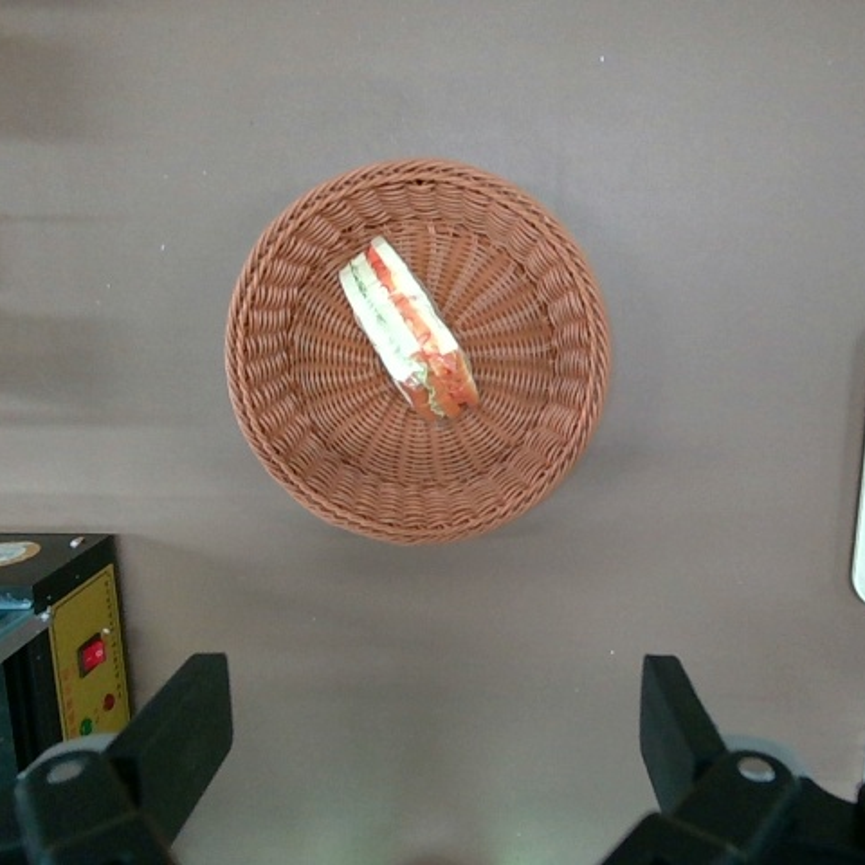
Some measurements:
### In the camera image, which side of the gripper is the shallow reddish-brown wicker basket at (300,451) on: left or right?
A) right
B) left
B

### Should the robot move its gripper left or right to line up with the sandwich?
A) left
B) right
A

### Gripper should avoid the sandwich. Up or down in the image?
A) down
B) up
A

